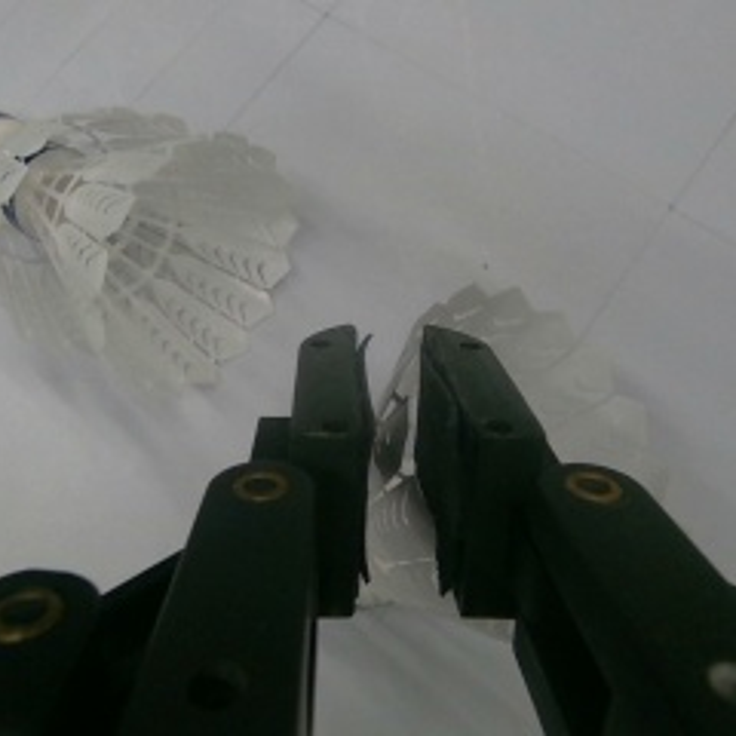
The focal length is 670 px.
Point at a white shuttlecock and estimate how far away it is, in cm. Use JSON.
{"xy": [90, 225], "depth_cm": 13.5}
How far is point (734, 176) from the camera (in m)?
0.182
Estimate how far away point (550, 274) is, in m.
0.179
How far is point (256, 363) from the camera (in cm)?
18.0
